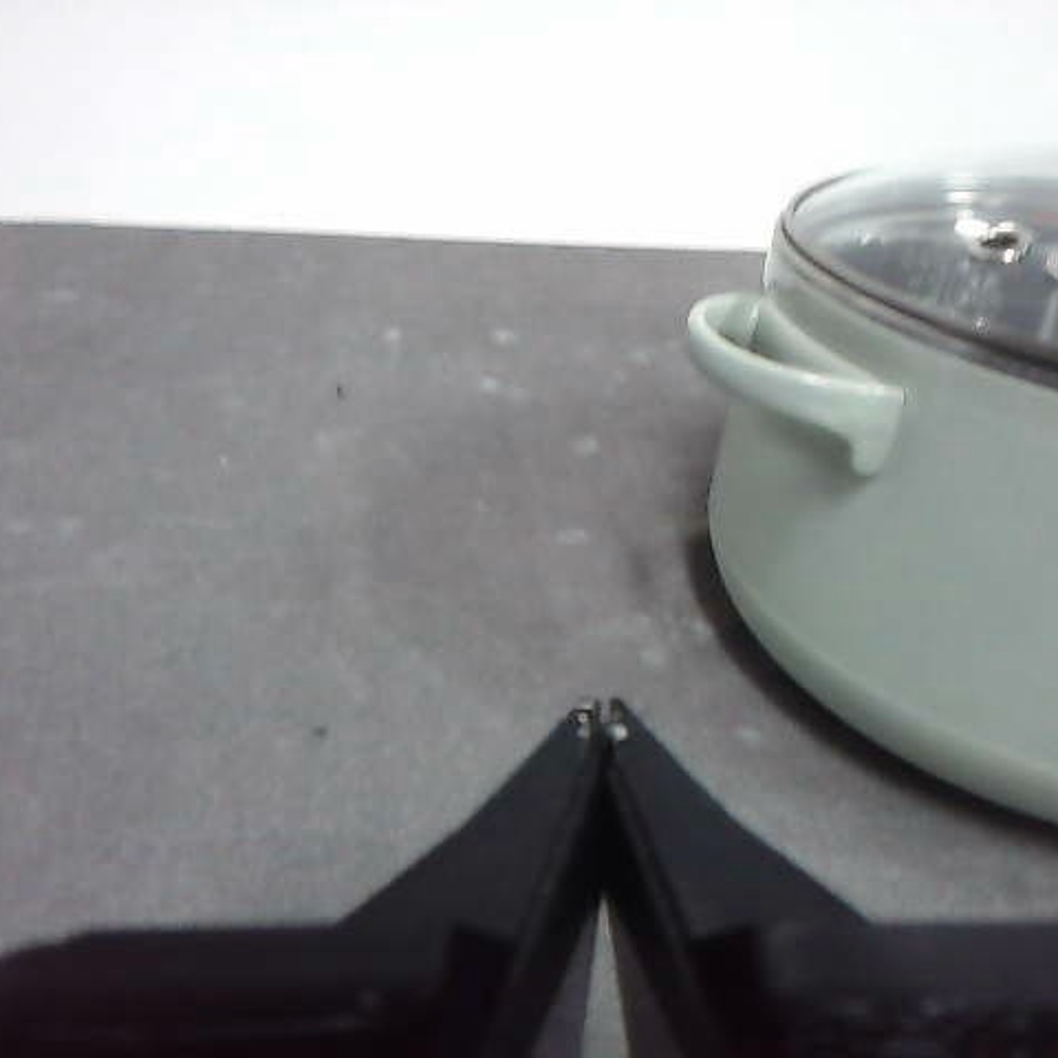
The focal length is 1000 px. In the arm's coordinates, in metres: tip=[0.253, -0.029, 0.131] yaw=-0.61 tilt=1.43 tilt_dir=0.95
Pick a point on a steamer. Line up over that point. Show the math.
Steamer: pixel (981, 549)
Spot straight below the gripper: below the image
Error right in the image ≈ 0.096 m
Error up in the image ≈ 0.112 m
Image right, in the arm's axes = (cos(yaw), sin(yaw)) = (cos(-0.61), sin(-0.61)) = (0.820, -0.573)
Image up, in the arm's axes = (-sin(yaw), cos(yaw)) = (0.573, 0.820)
Move = error right × image right + error up × image up = 0.096 × (0.820, -0.573) + 0.112 × (0.573, 0.820) = (0.143, 0.037) m
New position = tip + move = (0.253, -0.029) + (0.143, 0.037) = (0.396, 0.008) m
Length of the move = √(0.143² + 0.037²) = 0.148 m
Lined up already (within 0.02 m)? 0.148 ≥ 0.02, so no
